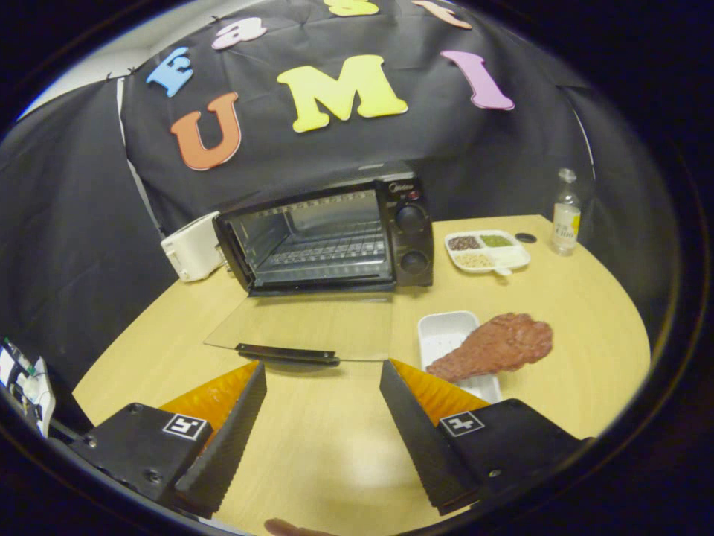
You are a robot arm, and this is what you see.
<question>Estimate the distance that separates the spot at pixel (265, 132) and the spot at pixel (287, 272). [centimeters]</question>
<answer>54.5 centimeters</answer>
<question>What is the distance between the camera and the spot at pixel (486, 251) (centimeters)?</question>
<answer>40.8 centimeters</answer>
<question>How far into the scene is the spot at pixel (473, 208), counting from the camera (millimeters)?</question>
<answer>646 millimeters</answer>
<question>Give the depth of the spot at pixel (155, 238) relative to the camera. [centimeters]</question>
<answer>73.5 centimeters</answer>
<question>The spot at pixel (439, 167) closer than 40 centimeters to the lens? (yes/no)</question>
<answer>no</answer>
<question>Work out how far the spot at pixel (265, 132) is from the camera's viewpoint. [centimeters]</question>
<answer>58.6 centimeters</answer>
